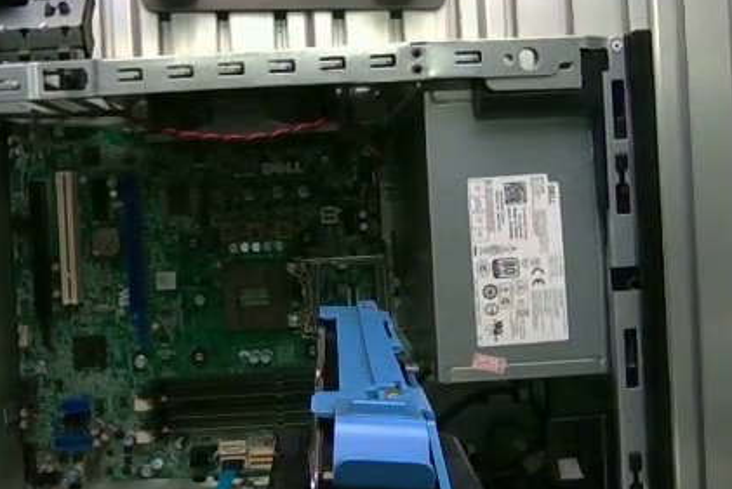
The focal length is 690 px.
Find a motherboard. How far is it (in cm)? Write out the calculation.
Pixel: (179, 263)
Opposite edges: (18, 306), (390, 292)
Apparent size = √((390 − 18)² + (306 − 292)²) = 372 px
Actual size ≈ 24.3 cm
Depth = focal length × actual size / apparent size = 690 × 24.3 / 372 = 45.1 cm
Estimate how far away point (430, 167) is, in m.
0.32
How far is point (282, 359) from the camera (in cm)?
45.3
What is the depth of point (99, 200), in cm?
44.7
